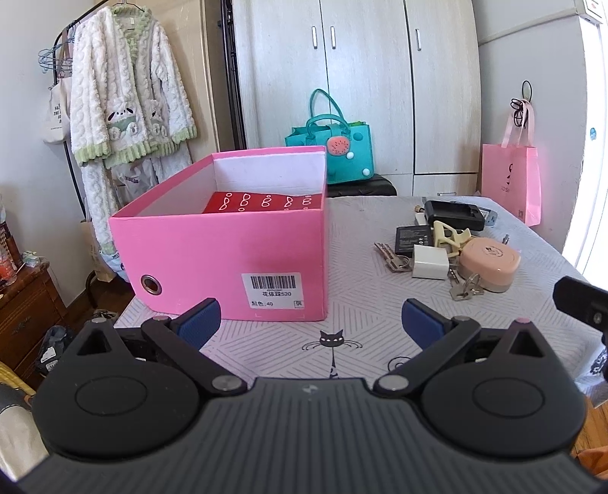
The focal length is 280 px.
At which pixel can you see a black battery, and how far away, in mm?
(412, 235), 362 mm

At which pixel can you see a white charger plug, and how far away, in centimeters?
(429, 262), 29.0 centimeters

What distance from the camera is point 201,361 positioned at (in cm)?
6.7

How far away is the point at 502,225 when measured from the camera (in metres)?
0.394

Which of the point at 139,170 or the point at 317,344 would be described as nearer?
the point at 317,344

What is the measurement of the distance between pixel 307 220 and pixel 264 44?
41.71 inches

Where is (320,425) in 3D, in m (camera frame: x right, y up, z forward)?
(0.002, -0.038, 0.047)

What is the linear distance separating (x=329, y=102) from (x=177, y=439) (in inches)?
45.72

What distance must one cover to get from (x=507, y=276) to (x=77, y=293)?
1.759 metres

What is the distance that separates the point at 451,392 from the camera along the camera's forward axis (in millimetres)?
51

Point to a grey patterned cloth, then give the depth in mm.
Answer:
(361, 315), 257 mm

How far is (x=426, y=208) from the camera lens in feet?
1.308

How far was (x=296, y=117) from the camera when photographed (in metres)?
1.078

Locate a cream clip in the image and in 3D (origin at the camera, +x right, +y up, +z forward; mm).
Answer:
(450,233), at (190, 2, 346)

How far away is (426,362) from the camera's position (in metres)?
0.066

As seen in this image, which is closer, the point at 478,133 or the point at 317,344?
the point at 317,344

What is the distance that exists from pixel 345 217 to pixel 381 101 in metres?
0.818

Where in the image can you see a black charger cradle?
(452,214)

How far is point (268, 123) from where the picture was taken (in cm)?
108.6

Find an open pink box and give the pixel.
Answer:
(228, 258)

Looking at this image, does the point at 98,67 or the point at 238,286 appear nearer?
the point at 238,286

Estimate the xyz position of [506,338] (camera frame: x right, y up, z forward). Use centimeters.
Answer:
(6.2, -3.3, 6.9)

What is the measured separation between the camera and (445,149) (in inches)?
44.38
